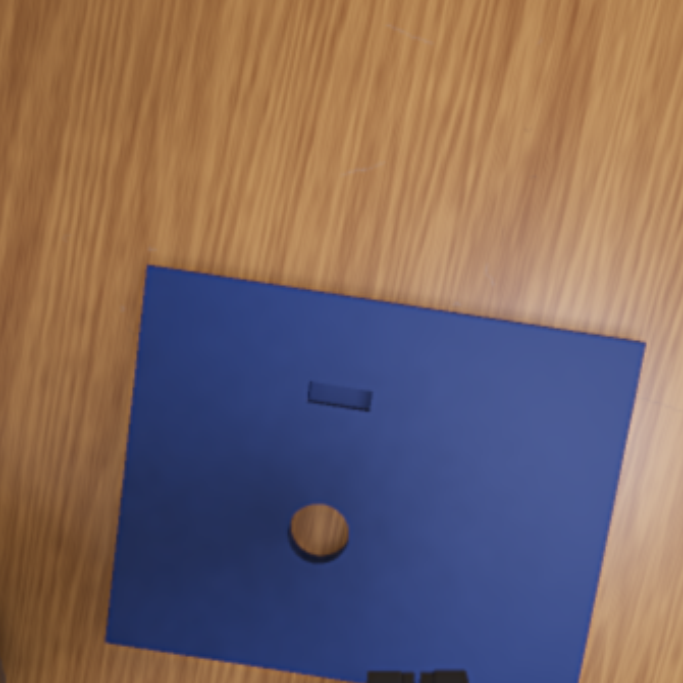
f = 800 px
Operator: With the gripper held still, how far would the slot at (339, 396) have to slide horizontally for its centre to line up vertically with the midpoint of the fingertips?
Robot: 4.9 cm.
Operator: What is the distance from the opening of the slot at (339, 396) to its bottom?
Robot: 0.6 cm.
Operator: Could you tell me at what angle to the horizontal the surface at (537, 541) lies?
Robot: 0 degrees.
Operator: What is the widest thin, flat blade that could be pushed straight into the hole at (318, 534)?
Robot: 1.9 cm.
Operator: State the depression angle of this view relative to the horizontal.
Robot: 85 degrees.
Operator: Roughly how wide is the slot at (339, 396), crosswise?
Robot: 0.6 cm.
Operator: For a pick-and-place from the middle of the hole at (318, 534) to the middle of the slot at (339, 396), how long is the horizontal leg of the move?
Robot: 4.3 cm.
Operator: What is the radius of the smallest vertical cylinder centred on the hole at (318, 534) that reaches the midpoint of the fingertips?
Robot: 2.8 cm.
